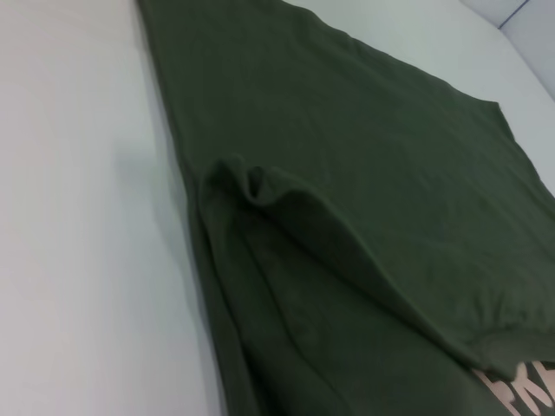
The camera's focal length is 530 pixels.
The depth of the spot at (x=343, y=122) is 41.4 cm.
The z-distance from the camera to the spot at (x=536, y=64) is 99.8 cm.
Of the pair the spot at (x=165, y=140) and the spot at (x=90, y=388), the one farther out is the spot at (x=165, y=140).
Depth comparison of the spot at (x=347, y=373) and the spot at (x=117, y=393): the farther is the spot at (x=347, y=373).
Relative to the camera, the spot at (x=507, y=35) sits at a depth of 105.3 cm.
